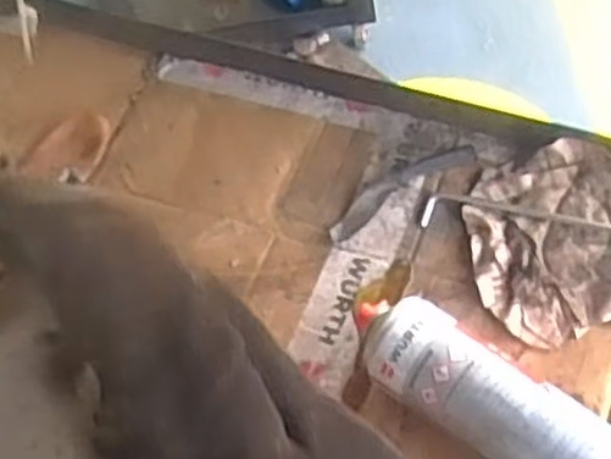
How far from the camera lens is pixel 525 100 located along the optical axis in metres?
1.690

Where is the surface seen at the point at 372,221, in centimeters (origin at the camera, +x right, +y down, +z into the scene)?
(5.3, -0.6, 70.1)

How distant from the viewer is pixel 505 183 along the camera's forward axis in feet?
2.240

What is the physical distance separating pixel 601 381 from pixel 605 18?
1256 millimetres

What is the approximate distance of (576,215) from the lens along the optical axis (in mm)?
654

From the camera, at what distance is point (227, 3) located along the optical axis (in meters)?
1.804

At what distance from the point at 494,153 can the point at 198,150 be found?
23.4 centimetres

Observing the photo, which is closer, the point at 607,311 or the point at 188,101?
the point at 607,311

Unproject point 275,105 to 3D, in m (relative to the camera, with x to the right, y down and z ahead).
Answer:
(-0.019, -0.098, 0.763)

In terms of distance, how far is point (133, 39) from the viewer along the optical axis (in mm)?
829

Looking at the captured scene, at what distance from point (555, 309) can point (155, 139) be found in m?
0.348

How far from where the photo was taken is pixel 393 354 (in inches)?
22.89

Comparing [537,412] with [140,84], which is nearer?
[537,412]

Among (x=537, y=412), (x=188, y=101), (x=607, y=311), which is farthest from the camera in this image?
(x=188, y=101)

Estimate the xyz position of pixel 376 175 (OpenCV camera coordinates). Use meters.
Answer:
(0.057, -0.042, 0.716)

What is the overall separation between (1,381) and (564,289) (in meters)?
0.516

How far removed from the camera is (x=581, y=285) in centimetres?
62.8

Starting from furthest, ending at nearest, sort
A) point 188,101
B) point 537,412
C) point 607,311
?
point 188,101 > point 607,311 > point 537,412

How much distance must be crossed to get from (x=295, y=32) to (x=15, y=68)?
95.9 cm

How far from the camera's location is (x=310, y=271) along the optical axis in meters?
0.696

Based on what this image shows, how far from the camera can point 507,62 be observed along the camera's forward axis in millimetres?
1746

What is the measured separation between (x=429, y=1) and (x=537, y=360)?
1296 mm

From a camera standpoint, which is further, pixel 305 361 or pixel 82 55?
pixel 82 55
